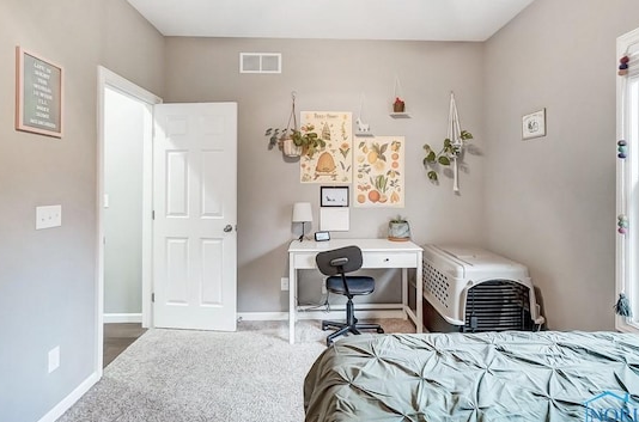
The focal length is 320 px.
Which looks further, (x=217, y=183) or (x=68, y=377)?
(x=217, y=183)

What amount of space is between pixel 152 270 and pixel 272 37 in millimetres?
2405

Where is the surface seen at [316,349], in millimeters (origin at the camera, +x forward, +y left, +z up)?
(2538, 17, -1079)

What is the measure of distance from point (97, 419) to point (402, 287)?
95.9 inches

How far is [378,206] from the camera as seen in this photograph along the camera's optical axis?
10.0ft

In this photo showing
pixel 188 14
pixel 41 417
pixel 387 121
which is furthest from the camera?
pixel 387 121

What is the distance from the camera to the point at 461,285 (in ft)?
7.38

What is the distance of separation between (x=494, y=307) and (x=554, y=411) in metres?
1.66

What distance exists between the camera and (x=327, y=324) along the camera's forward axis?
2.87m

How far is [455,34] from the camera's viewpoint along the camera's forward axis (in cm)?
280

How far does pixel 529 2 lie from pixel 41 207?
3478 millimetres

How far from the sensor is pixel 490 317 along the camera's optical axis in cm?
234

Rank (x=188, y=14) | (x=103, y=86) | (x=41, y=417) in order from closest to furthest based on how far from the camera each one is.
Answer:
1. (x=41, y=417)
2. (x=103, y=86)
3. (x=188, y=14)

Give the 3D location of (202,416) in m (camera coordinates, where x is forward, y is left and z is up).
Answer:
(1.84, 0.64, -1.14)

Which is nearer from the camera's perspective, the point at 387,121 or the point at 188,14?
the point at 188,14

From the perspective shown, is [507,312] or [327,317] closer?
[507,312]

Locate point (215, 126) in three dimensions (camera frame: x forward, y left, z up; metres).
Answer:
(2.77, 0.90, 0.75)

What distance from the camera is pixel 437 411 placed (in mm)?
847

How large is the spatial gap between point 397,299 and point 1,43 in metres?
3.24

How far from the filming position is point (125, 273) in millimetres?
3098

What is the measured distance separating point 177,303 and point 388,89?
2.77 metres

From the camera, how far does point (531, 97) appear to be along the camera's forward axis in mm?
2324

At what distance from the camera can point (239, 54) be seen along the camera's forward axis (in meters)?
2.94
